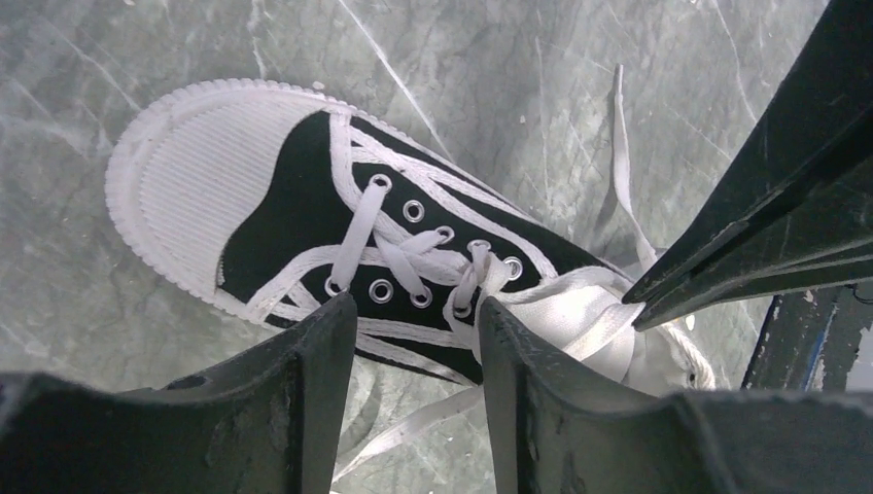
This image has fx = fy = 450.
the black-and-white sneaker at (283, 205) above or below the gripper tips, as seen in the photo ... Above.
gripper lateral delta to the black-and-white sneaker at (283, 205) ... Left by 4.8 cm.
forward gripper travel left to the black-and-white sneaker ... 3.0 cm.
